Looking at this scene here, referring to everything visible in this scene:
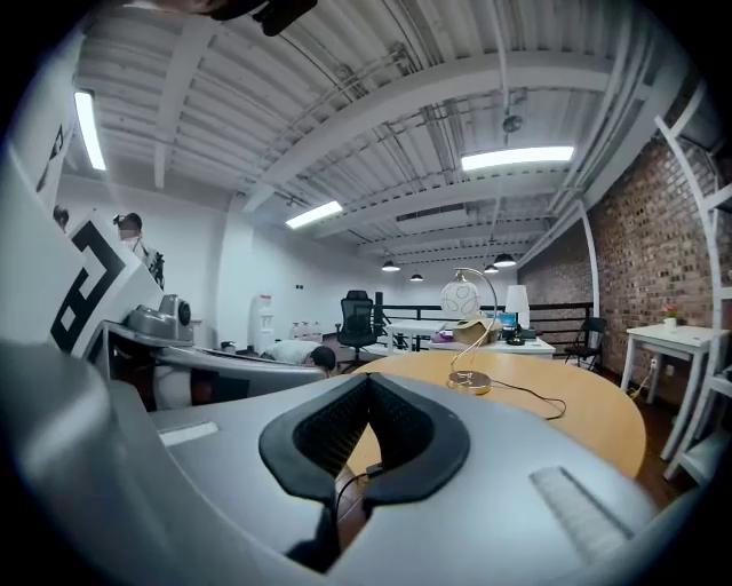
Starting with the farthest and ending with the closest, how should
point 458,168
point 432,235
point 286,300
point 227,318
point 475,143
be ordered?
point 432,235 > point 286,300 > point 227,318 > point 458,168 > point 475,143

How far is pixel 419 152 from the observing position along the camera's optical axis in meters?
1.907

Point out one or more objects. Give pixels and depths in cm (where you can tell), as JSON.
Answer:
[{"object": "switch", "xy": [372, 469]}, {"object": "lamp", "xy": [460, 300], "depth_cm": 48.1}]

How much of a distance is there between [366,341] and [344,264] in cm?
336.5

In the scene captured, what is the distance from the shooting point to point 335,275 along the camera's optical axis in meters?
4.922

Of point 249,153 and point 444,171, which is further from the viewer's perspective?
point 444,171

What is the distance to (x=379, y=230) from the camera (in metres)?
4.606

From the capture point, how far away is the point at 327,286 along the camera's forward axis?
4686 mm

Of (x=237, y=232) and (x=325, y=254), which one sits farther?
(x=325, y=254)

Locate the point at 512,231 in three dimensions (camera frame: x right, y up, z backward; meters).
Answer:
(3.388, 1.332, -3.212)

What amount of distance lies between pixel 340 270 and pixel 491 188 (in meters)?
4.163

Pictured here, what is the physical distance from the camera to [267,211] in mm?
3225

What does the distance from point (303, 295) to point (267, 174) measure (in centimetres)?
273.7

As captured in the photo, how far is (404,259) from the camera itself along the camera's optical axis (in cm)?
547.6

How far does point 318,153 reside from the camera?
1.571 meters

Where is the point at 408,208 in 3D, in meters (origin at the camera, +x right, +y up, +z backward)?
(0.750, 1.453, -2.923)

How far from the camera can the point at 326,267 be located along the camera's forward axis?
4.658 metres

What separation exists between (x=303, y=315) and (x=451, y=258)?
4.461 metres
